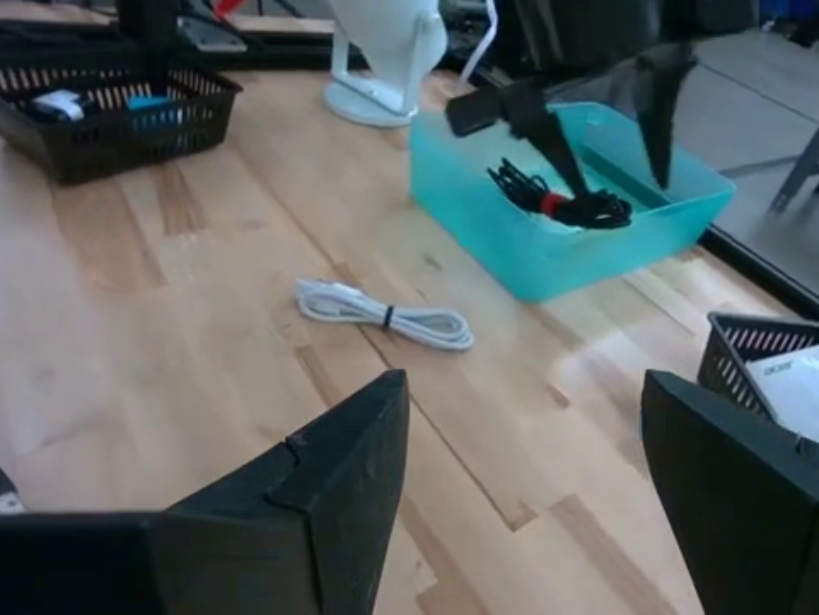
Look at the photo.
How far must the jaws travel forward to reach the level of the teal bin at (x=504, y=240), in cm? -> 29.9 cm
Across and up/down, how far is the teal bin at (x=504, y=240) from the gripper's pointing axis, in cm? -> 0.5 cm right / 4.1 cm down
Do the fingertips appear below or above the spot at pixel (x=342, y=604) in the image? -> Above
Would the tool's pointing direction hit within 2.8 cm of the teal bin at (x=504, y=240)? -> No
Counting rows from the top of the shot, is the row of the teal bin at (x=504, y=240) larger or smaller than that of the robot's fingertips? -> Smaller
